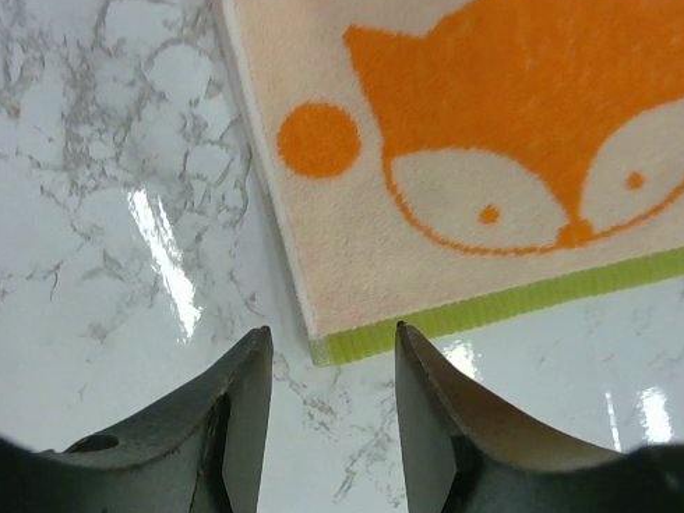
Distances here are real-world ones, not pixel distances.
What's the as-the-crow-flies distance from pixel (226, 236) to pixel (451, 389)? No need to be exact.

About 14 cm.

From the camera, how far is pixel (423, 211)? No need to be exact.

About 23 cm.

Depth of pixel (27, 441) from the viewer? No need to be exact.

About 23 cm.

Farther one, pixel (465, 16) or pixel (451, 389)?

Pixel (465, 16).

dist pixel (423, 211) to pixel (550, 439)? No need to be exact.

About 16 cm.

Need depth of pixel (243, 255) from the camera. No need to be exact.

About 23 cm.

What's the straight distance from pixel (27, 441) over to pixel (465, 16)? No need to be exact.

About 25 cm.

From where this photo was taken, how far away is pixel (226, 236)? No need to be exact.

About 22 cm.

